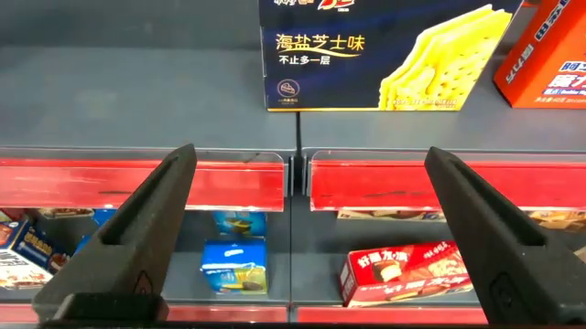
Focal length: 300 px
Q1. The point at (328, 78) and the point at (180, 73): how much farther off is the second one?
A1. 0.064 m

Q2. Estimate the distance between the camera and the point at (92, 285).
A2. 0.065 m

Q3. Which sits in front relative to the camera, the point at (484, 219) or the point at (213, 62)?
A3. the point at (484, 219)

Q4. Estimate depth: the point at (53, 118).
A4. 0.242 m

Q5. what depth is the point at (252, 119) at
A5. 0.238 m

